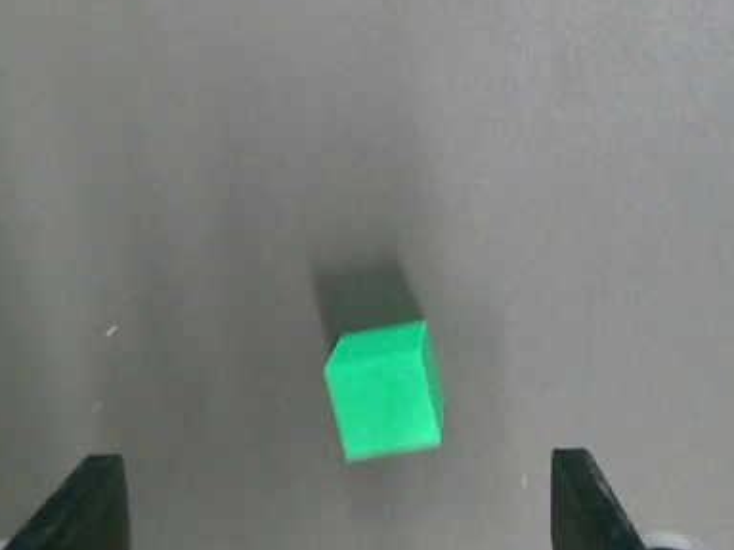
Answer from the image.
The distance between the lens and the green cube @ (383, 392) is 10.3 inches.
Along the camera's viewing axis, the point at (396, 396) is 10.3 inches out.
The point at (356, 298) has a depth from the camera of 11.5 inches.
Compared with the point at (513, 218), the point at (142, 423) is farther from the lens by 1.6 inches.
